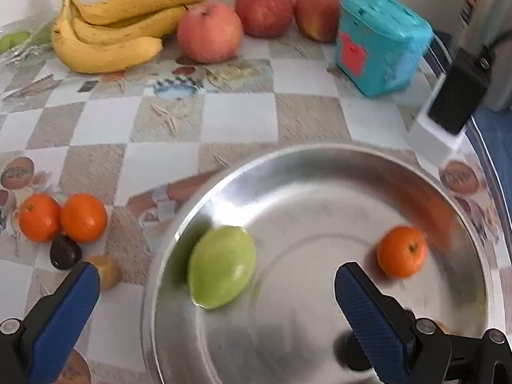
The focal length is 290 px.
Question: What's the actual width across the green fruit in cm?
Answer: 4.0

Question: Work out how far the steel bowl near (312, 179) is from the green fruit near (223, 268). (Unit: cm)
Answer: 9.6

